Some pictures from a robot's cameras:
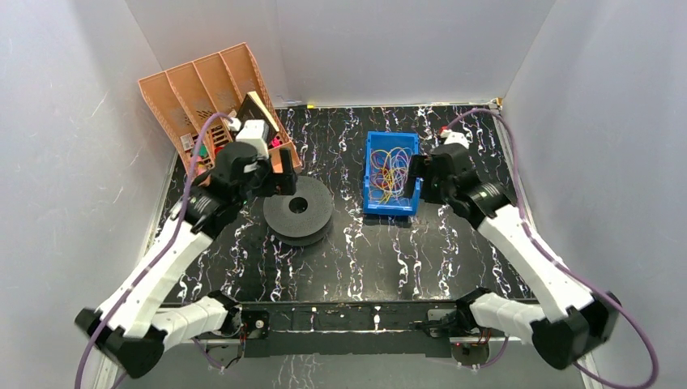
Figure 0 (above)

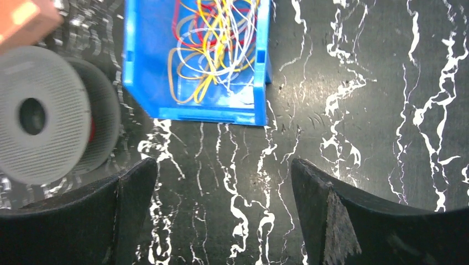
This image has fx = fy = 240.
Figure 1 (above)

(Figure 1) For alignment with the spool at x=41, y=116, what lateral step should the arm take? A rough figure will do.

left 11 inches

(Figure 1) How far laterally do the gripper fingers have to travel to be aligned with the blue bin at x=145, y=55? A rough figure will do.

left 4 inches

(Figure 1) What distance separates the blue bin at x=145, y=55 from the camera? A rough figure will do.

11 inches

